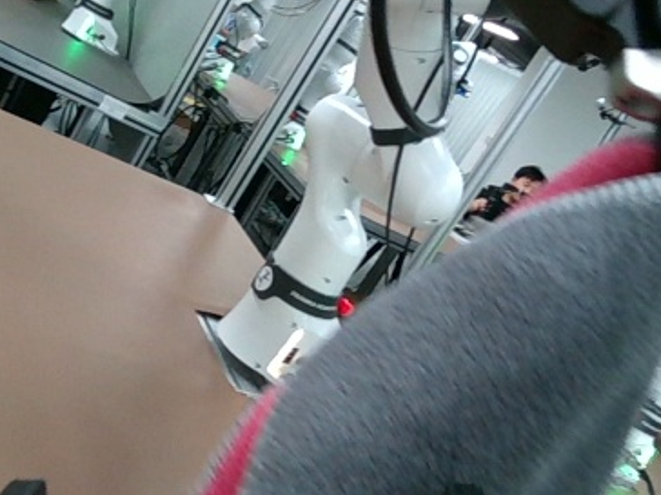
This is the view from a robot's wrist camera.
Of the point at [131, 327] and the towel located at [523, 387], the one in front from the camera's view is the towel located at [523, 387].
The range from the camera to the point at [128, 256] is 110 cm.
The Euclidean distance from the point at [131, 327] to the point at [493, 452] measures 82 cm.
The photo places the point at [543, 365] at a depth of 15 cm.
Checking the point at [493, 452] against the point at [40, 182], the one with less depth is the point at [493, 452].
Measured from the camera, the point at [416, 341] is 15 cm away.
